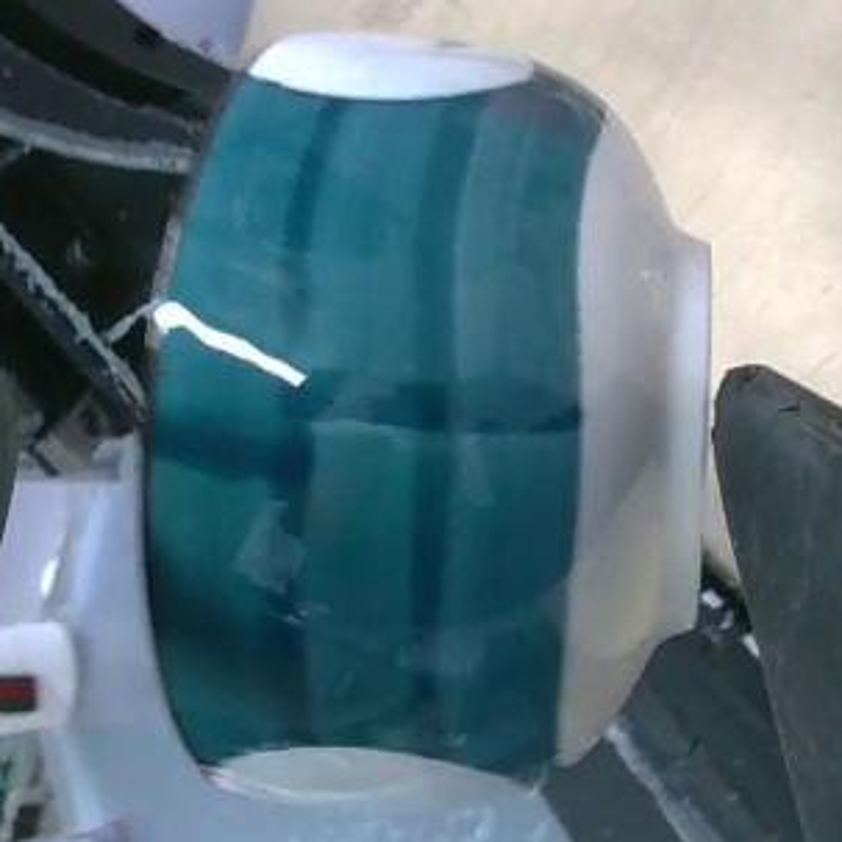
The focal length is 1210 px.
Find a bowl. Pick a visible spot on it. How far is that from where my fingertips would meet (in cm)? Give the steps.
Where the fingertips would meet: at (365, 388), depth ≈ 15.0 cm
Bowl: at (426, 362), depth ≈ 13.3 cm
Forward = object depth - fingertip depth = 13.3 - 15.0 = -1.7 cm
Right of the fingertips ≈ 0.7 cm
Down from the fingertips ≈ -0.4 cm
Total distance = √(forward² + right² + down²) = √((-1.7)² + 0.7² + (-0.4)²) = 1.9 cm
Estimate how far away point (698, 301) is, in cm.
15.4
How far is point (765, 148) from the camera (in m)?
0.37
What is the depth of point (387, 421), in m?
0.13
